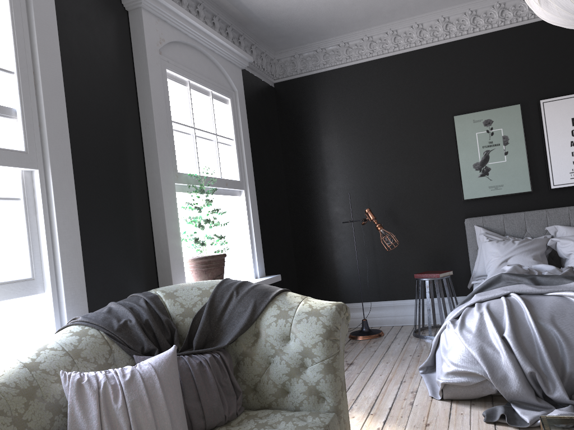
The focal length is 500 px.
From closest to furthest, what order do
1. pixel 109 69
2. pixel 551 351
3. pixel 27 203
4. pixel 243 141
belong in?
pixel 27 203 < pixel 551 351 < pixel 109 69 < pixel 243 141

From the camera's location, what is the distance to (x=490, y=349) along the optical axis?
3.49m

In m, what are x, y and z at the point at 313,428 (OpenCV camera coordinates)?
(0.12, 0.96, 2.33)

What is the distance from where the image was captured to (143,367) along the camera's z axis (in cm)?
224

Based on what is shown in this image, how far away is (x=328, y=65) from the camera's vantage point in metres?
6.77

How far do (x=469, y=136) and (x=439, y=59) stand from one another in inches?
42.2

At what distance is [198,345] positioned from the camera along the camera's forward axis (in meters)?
2.67

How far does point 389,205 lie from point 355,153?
0.84 meters

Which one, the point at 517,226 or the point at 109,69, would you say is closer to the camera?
the point at 109,69

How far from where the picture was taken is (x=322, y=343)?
8.61ft

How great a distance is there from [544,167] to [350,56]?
9.19 feet

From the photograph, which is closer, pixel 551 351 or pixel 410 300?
pixel 551 351

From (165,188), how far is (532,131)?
4.44m

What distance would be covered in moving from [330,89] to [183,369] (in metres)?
5.16

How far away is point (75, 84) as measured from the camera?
3402 millimetres

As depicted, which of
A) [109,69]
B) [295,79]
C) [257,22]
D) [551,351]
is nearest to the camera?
[551,351]

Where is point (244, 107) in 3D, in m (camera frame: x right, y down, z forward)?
(-0.49, -1.34, 5.67)

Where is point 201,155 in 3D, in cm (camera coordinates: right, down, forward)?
(-81, -66, 474)

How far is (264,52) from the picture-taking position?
21.9 ft

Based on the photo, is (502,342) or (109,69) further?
(109,69)

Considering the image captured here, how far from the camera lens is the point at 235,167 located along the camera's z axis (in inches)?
212

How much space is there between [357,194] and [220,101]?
2381mm

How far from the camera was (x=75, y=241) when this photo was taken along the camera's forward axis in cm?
305
